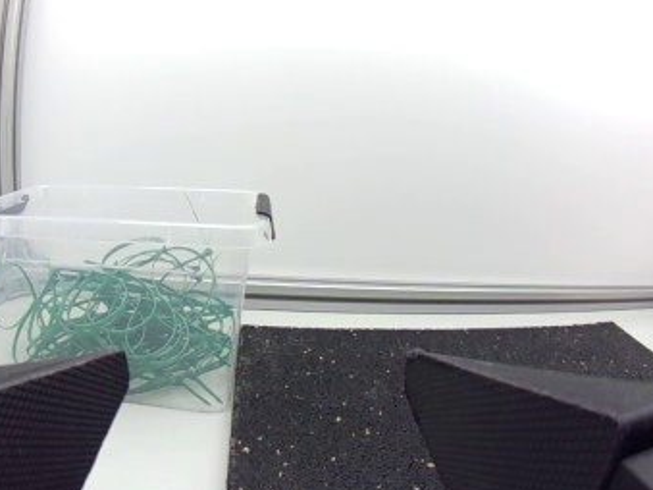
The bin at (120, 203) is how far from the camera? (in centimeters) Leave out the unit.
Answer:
44.9
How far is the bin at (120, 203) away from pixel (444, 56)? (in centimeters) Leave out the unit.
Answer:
49.2
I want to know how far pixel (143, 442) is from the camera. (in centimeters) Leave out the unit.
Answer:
30.4
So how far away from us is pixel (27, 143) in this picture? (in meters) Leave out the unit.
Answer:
0.526
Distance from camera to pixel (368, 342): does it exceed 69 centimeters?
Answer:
No
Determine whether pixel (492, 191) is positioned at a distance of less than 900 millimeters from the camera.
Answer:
Yes
